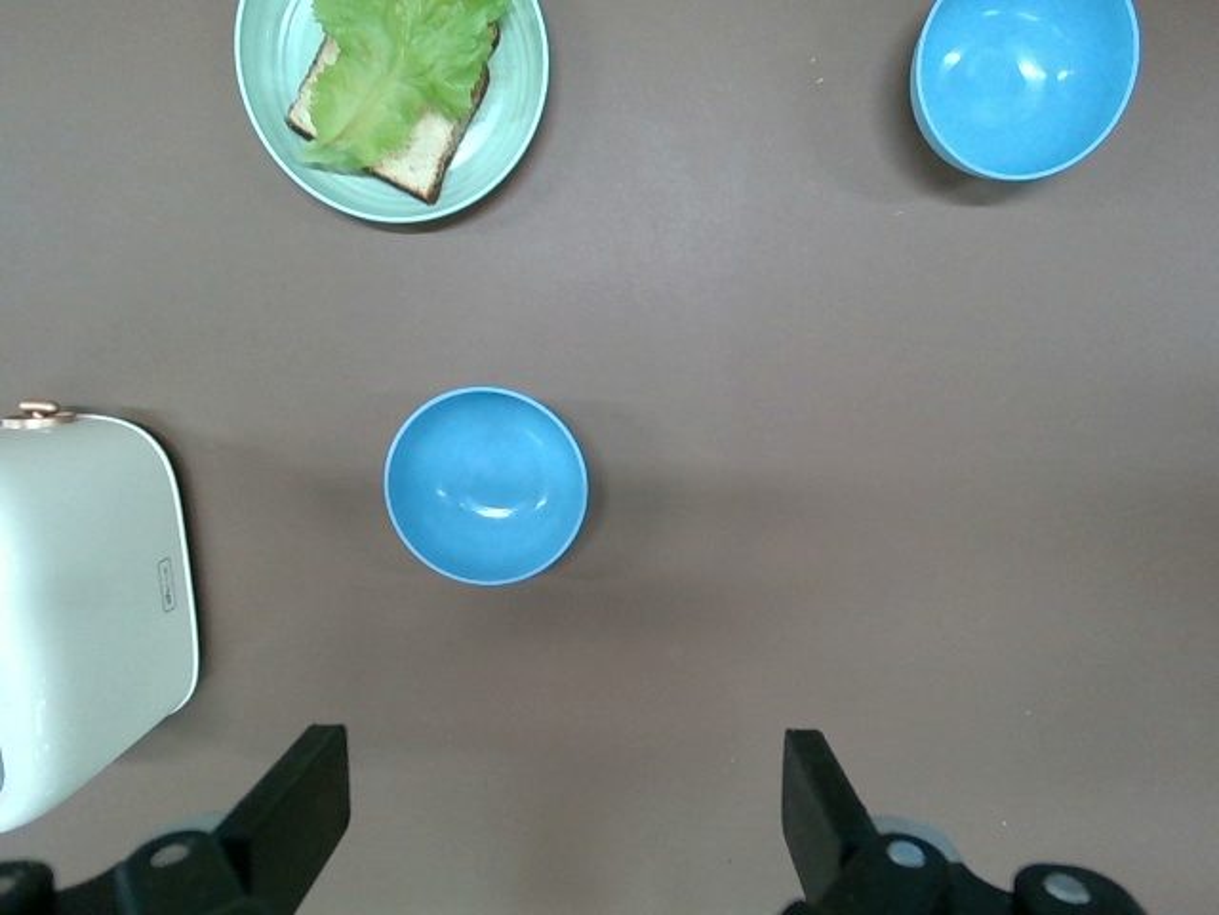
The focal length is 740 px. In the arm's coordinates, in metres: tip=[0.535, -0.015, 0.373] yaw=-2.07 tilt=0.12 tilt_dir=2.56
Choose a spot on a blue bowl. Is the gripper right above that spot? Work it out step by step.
Blue bowl: pixel (484, 467)
Where the gripper would land: (606, 440)
Error right in the image: about -0.088 m
Error up in the image: about -0.017 m
Image right, in the arm's axes = (cos(yaw), sin(yaw)) = (cos(-2.07), sin(-2.07)) = (-0.479, -0.878)
Image up, in the arm's axes = (-sin(yaw), cos(yaw)) = (0.878, -0.479)
Move = error right * image right + error up * image up = -0.088 * (-0.479, -0.878) + (-0.017) * (0.878, -0.479) = (0.027, 0.085) m
New position = tip + move = (0.535, -0.015) + (0.027, 0.085) = (0.562, 0.070) m
Length of the move = sqrt(0.027^2 + 0.085^2) = 0.089 m
Lined up (within 0.02 m)? 0.089 >= 0.02, so no
